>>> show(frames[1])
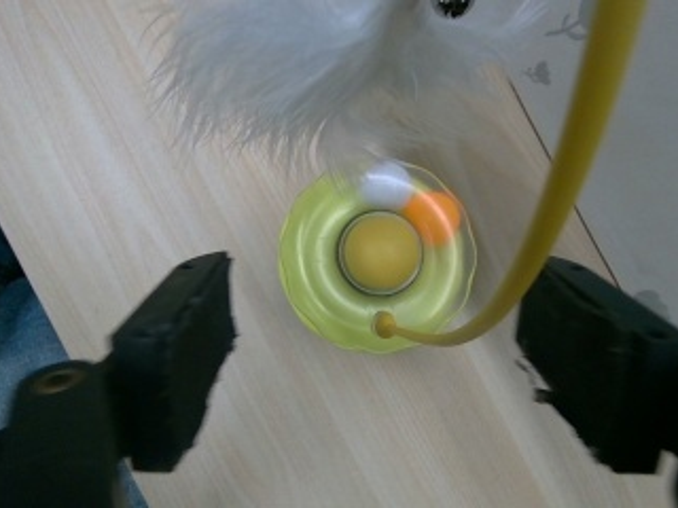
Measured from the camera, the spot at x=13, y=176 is 0.243 m away.
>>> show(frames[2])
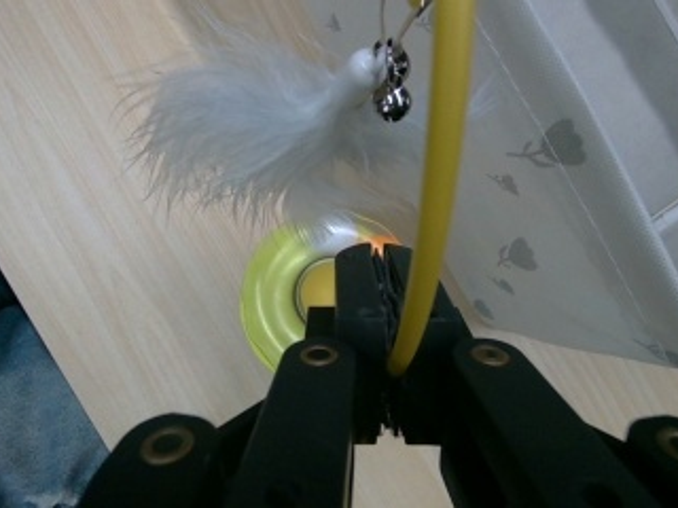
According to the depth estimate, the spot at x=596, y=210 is 0.177 m from the camera.
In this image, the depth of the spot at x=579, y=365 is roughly 0.365 m.
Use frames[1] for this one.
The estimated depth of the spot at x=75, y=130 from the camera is 0.245 m.
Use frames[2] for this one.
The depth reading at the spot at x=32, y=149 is 0.323 m.
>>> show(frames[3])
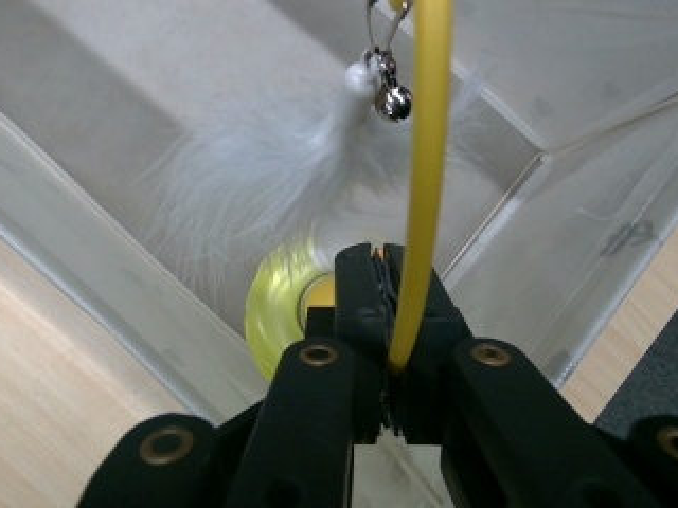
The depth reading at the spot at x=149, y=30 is 0.356 m.
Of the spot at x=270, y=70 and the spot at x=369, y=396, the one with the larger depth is the spot at x=270, y=70.
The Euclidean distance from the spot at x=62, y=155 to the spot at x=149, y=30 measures 0.118 m.
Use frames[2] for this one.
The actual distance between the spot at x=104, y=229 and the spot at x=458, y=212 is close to 0.244 m.
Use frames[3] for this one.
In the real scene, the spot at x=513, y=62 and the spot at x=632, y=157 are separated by 0.128 m, point to point.
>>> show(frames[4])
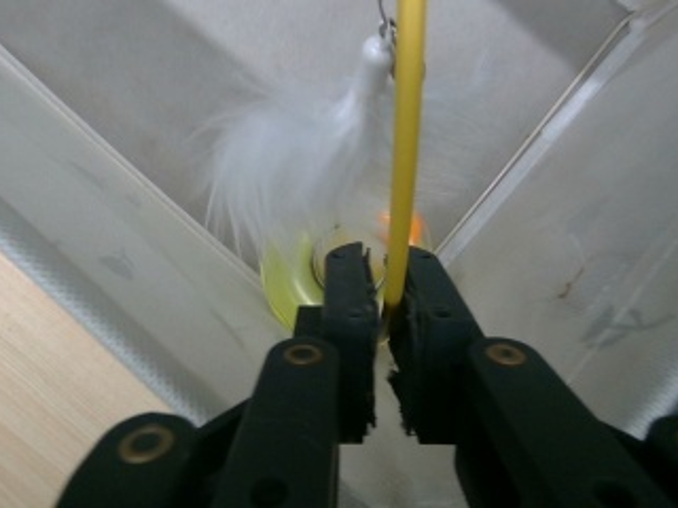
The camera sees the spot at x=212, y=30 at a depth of 0.274 m.
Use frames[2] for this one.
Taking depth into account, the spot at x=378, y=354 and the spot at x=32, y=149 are 0.341 m apart.
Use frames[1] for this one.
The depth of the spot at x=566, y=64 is 0.202 m.
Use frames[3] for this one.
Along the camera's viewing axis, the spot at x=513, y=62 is 0.323 m out.
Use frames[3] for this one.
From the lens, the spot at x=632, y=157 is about 0.233 m away.
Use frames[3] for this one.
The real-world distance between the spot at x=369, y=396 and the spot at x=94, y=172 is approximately 0.332 m.
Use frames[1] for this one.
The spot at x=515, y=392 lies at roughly 0.251 m from the camera.
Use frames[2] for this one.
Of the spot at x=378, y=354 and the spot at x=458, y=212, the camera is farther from the spot at x=458, y=212.
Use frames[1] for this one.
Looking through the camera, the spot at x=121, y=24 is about 0.249 m away.
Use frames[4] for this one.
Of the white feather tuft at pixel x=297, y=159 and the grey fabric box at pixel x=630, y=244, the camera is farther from the white feather tuft.
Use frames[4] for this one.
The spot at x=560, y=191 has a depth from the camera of 0.206 m.
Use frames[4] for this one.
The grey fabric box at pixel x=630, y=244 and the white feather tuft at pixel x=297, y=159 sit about 0.185 m from each other.
